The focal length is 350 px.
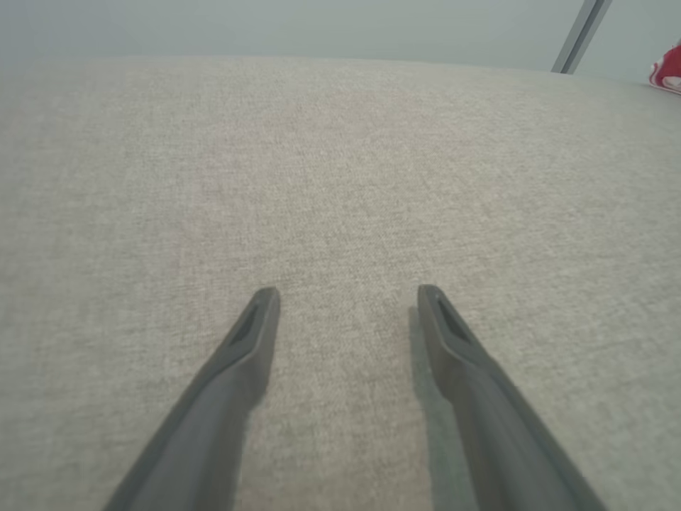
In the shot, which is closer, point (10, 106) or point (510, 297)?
point (510, 297)

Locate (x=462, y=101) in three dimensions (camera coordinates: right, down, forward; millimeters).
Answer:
(79, -99, 223)

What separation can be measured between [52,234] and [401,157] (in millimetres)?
136

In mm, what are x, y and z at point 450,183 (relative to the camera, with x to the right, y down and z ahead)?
(49, -32, 153)

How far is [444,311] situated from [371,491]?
0.046 m

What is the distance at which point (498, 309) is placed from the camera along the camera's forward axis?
10.9cm

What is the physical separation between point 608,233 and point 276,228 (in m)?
0.138

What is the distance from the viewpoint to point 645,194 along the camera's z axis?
167mm

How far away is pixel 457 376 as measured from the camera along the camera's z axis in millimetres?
75

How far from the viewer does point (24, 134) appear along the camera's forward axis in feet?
0.504

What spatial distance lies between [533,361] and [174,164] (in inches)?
5.83

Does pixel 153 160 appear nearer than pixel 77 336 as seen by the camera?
No

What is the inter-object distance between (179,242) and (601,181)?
195 mm

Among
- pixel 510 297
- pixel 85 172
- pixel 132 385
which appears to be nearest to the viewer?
pixel 132 385

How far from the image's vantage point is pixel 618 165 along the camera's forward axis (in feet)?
0.606

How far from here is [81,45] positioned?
49.2 cm

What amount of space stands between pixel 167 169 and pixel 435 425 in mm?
133

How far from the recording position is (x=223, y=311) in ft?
0.326

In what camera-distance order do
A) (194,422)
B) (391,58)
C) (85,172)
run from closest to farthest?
(194,422), (85,172), (391,58)

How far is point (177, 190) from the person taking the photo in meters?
0.132

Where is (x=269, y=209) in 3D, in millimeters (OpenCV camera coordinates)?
(-26, -17, 130)

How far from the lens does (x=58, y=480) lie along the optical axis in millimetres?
69

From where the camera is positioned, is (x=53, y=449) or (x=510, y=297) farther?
(x=510, y=297)
